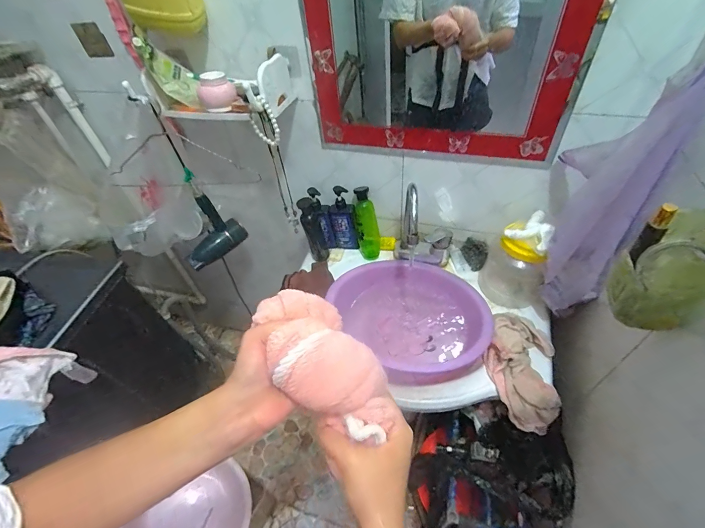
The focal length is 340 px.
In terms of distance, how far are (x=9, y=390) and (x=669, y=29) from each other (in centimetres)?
129.8

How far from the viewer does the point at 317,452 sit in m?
1.349

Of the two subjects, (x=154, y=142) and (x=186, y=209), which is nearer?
(x=154, y=142)

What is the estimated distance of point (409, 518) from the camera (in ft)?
3.911

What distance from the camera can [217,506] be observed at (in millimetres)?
1115

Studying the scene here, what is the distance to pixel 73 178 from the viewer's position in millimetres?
1001

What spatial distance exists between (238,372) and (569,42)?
67.6 cm

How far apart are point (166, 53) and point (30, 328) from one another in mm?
685

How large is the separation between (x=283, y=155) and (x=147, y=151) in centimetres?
31.4

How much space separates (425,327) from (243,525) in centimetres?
88.1

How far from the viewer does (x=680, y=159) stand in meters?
0.486

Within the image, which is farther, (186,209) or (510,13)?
(510,13)

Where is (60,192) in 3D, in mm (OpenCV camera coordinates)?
(-872, -215, 1013)

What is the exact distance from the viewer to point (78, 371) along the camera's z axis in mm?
773

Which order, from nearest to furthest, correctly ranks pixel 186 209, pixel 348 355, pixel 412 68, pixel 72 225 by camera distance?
pixel 348 355
pixel 186 209
pixel 72 225
pixel 412 68

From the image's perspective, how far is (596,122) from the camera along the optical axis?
1.986 feet

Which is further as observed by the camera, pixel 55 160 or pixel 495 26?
pixel 495 26

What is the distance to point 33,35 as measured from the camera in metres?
0.888

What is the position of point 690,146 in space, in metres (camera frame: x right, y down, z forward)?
(0.470, -0.164, 0.472)

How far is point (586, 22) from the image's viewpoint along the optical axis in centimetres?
51.5

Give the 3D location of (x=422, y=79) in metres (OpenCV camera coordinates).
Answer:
(0.295, -0.781, 1.432)

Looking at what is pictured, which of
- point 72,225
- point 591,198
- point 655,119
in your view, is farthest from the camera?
point 72,225

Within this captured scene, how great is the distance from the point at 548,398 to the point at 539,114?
21.04 inches
